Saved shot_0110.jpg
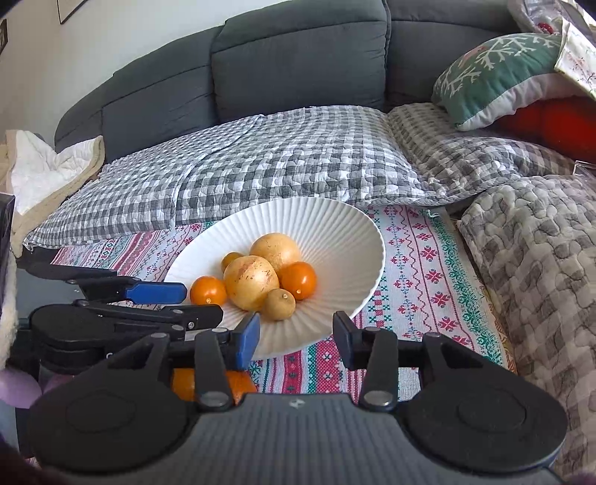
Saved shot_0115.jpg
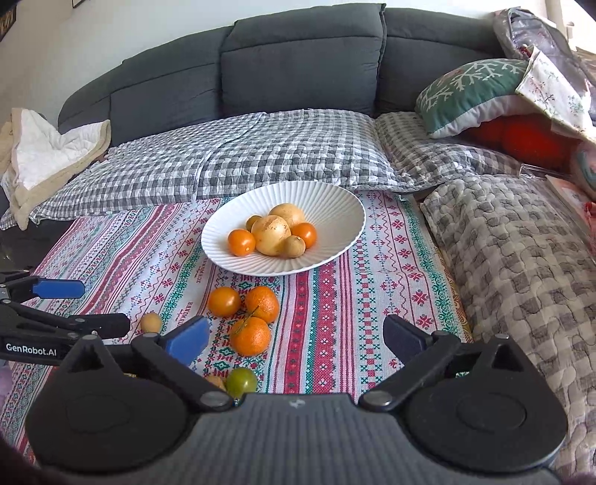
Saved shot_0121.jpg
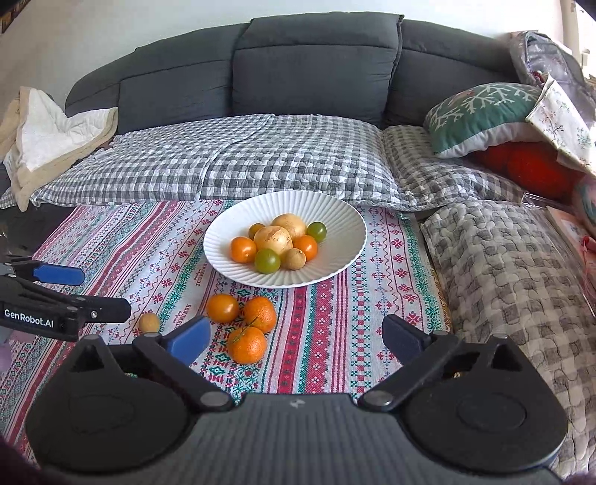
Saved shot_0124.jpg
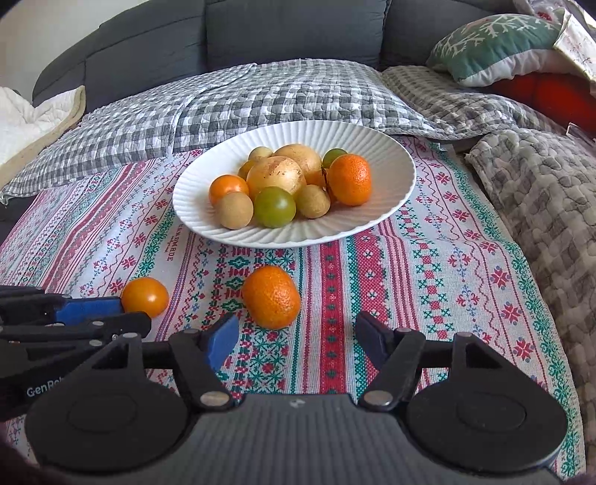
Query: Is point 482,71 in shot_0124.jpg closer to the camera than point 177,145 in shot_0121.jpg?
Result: yep
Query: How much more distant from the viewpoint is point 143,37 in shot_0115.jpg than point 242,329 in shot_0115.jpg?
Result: ~26.8 in
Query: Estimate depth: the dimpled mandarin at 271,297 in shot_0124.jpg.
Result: ~5.9 in
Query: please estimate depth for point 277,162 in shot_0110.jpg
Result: ~15.3 in
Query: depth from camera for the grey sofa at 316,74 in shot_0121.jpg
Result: ~30.3 in
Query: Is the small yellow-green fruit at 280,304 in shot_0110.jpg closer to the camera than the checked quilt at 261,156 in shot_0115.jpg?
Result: yep
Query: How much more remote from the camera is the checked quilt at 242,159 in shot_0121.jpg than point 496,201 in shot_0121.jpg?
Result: ~6.1 in
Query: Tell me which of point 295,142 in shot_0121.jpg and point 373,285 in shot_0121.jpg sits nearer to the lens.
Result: point 373,285 in shot_0121.jpg
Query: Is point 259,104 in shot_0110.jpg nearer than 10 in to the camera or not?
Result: nope
